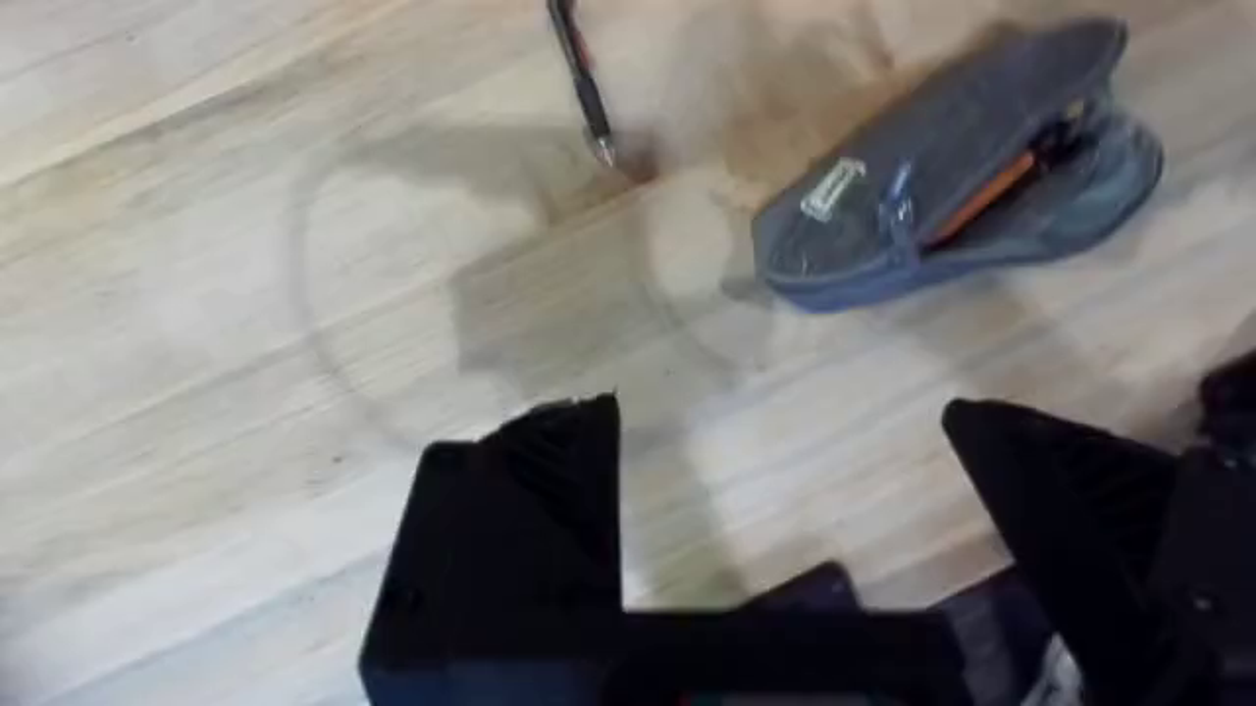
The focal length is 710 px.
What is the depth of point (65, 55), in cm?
37.5
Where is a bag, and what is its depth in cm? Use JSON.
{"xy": [962, 179], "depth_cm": 38.1}
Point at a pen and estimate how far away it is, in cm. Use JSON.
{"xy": [583, 89], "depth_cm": 41.1}
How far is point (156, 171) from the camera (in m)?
0.391
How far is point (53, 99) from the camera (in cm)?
37.8
